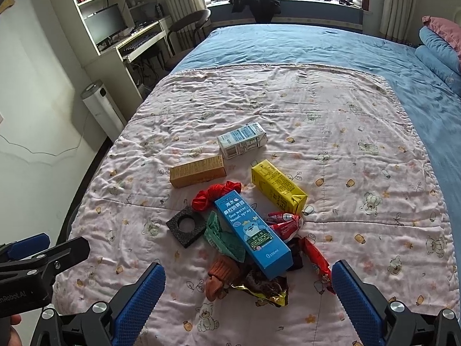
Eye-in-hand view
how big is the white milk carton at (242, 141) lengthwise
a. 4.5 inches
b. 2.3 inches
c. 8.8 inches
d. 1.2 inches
a
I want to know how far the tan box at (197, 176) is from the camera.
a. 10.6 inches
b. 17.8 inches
b
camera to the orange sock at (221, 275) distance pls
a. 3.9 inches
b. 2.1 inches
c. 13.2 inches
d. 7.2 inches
c
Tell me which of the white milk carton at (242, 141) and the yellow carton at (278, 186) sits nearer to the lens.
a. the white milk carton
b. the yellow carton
b
